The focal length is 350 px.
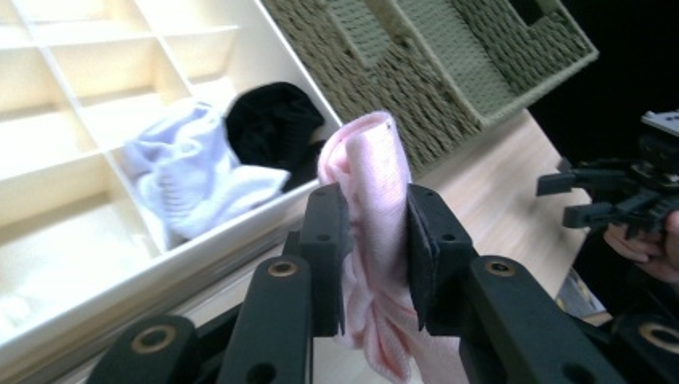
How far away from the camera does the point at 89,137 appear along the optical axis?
17.3 cm

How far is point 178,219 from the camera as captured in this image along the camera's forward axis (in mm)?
163

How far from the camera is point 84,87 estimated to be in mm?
208

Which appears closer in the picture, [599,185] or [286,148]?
[286,148]

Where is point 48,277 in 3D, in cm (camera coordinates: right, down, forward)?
(-14.6, 4.3, 17.3)

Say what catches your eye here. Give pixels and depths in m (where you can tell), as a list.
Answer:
- pink sock (369, 192)
- white sock (187, 180): 0.160 m
- black sock (272, 119): 0.212 m

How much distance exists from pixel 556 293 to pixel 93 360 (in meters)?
0.432

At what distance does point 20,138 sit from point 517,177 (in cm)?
48.4

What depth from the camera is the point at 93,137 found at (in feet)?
0.540

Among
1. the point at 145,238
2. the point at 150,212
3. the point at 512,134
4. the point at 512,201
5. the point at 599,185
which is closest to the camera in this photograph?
the point at 150,212

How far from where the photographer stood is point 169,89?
0.730ft

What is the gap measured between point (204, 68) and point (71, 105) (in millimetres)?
106

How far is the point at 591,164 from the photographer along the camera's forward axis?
386 millimetres

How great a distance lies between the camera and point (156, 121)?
0.173 meters

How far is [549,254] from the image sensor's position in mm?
419

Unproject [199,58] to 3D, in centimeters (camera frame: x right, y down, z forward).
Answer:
(-9.9, -9.4, 24.5)

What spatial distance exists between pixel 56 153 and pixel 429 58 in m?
0.230

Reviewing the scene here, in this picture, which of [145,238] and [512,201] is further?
[512,201]
